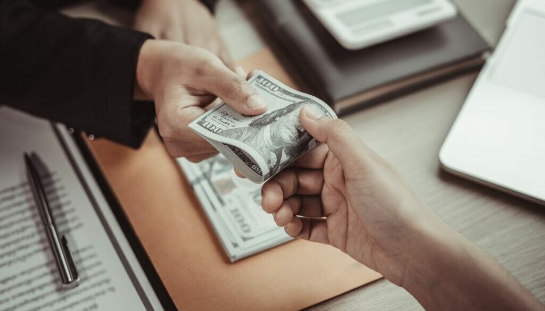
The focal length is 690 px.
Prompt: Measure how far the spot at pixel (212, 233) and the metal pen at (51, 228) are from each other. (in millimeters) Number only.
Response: 136

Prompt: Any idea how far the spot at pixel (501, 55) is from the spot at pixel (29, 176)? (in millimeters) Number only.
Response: 462

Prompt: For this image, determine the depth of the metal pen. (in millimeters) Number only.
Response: 588

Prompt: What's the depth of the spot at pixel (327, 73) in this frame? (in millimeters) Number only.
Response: 662

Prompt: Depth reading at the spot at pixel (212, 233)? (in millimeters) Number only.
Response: 599

